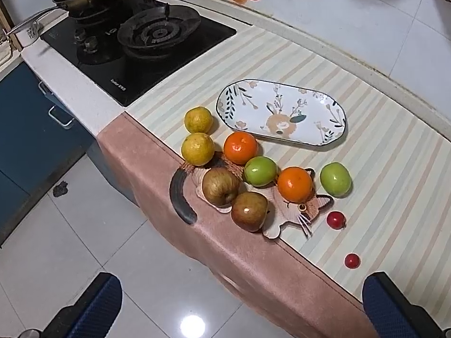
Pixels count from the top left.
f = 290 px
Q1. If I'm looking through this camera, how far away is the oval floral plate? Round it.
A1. approximately 63 cm

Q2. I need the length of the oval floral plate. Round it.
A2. approximately 28 cm

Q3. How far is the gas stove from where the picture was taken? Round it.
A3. approximately 73 cm

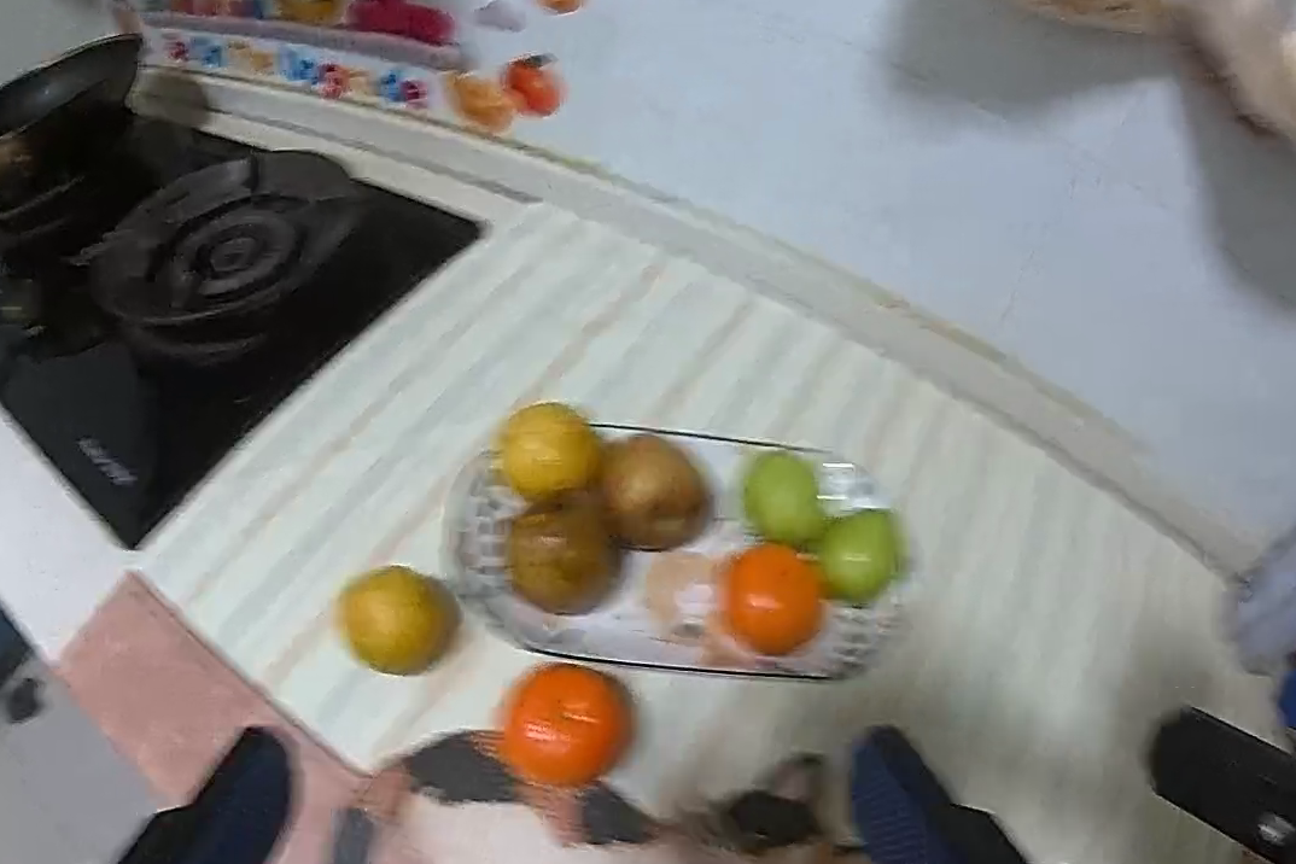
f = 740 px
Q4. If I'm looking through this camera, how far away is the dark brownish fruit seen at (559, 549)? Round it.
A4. approximately 38 cm

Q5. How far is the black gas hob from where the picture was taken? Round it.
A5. approximately 53 cm

